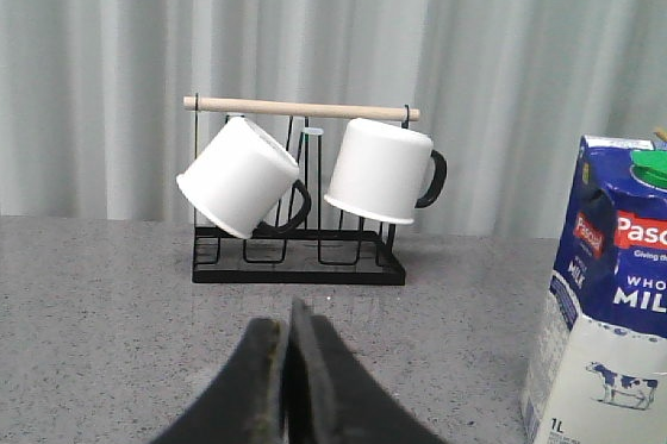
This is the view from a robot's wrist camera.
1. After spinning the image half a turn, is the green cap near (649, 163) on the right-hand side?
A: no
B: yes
A: no
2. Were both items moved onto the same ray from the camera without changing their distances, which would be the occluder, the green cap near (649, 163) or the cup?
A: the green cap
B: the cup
A: the green cap
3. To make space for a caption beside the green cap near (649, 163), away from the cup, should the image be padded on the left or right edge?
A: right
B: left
A: right
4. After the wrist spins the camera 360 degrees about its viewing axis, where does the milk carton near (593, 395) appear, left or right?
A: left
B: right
B: right
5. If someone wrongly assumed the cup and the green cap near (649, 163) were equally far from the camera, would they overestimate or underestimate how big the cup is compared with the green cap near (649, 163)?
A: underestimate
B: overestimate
A: underestimate
